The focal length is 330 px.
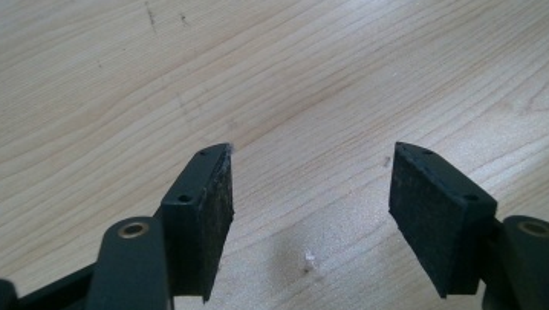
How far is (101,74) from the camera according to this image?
217mm

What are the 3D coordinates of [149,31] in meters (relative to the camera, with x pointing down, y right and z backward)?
(-0.085, -0.086, -0.227)

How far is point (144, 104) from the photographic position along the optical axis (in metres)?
0.196

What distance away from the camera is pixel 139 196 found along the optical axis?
0.549ft

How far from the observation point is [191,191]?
77 millimetres

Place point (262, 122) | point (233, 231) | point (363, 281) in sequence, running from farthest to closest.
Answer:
point (262, 122), point (233, 231), point (363, 281)

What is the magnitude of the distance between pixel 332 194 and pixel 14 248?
0.162 meters

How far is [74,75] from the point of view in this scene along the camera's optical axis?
0.223 metres

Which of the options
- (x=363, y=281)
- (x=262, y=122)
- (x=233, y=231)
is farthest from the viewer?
(x=262, y=122)

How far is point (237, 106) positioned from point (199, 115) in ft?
0.073

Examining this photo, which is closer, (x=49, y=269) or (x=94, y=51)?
(x=49, y=269)

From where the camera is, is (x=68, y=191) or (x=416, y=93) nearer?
(x=416, y=93)

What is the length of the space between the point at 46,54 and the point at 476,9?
0.928 ft

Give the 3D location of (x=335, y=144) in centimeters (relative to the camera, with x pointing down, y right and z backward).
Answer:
(-0.5, 2.9, -15.6)

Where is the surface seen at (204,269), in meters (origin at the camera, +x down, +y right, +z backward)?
(0.026, -0.016, -0.077)

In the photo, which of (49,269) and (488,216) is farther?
(49,269)

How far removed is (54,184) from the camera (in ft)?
0.602

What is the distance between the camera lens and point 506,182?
13.0 cm

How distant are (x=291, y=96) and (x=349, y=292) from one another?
98 millimetres

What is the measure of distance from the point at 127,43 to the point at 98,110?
55mm

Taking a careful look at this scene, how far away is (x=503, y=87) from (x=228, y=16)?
0.162 meters

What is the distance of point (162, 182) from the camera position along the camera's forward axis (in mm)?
168

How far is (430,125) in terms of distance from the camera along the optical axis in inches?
5.85
